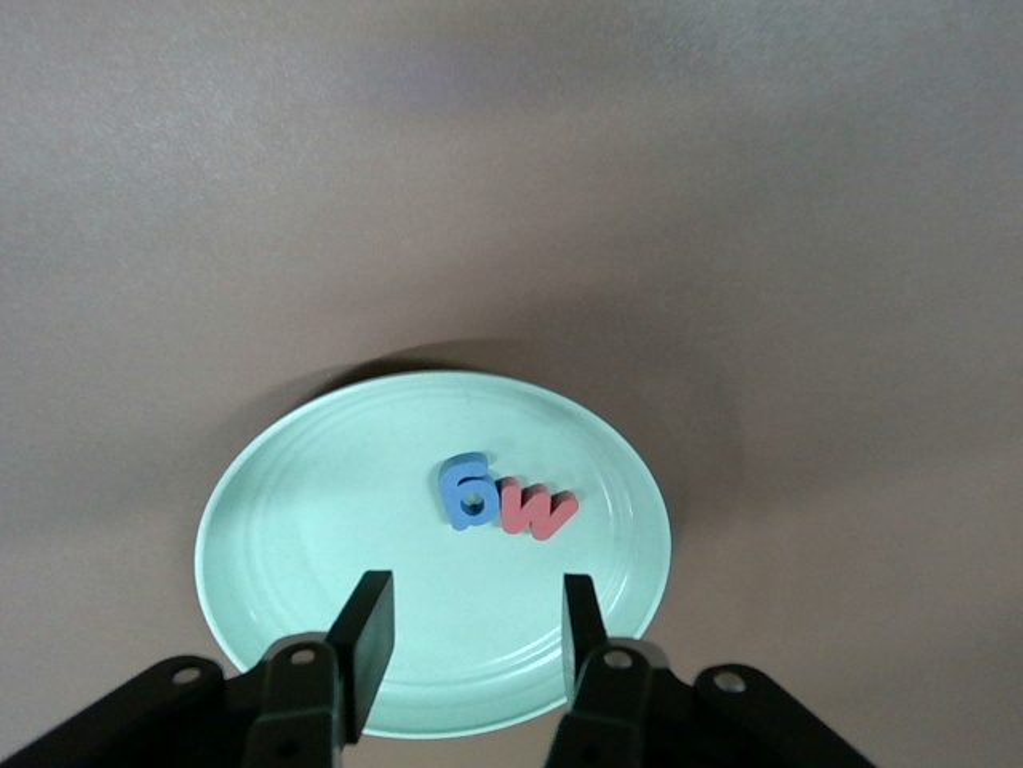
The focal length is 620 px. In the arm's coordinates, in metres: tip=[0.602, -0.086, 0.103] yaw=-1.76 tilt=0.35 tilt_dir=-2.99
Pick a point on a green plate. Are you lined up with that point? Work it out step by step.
Green plate: pixel (328, 500)
Going straight down, the gripper lands at: (459, 438)
Error right in the image ≈ -0.058 m
Error up in the image ≈ -0.025 m
Image right, in the arm's axes = (cos(yaw), sin(yaw)) = (cos(-1.76), sin(-1.76)) = (-0.188, -0.982)
Image up, in the arm's axes = (-sin(yaw), cos(yaw)) = (0.982, -0.188)
Move = error right * image right + error up * image up = -0.058 * (-0.188, -0.982) + (-0.025) * (0.982, -0.188) = (-0.014, 0.062) m
Goal = tip + move = (0.602, -0.086) + (-0.014, 0.062) = (0.588, -0.024) m
Distance to move = sqrt((-0.014)^2 + 0.062^2) = 0.064 m
Lined up (within 0.02 m)? 0.064 >= 0.02, so no
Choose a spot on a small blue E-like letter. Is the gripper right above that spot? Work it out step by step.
Small blue E-like letter: pixel (470, 500)
Going straight down, the gripper lands at: (459, 438)
Error right in the image ≈ 0.003 m
Error up in the image ≈ -0.029 m
Image right, in the arm's axes = (cos(yaw), sin(yaw)) = (cos(-1.76), sin(-1.76)) = (-0.188, -0.982)
Image up, in the arm's axes = (-sin(yaw), cos(yaw)) = (0.982, -0.188)
Move = error right * image right + error up * image up = 0.003 * (-0.188, -0.982) + (-0.029) * (0.982, -0.188) = (-0.029, 0.003) m
Goal = tip + move = (0.602, -0.086) + (-0.029, 0.003) = (0.573, -0.083) m
Distance to move = sqrt((-0.029)^2 + 0.003^2) = 0.029 m
Lined up (within 0.02 m)? 0.029 >= 0.02, so no
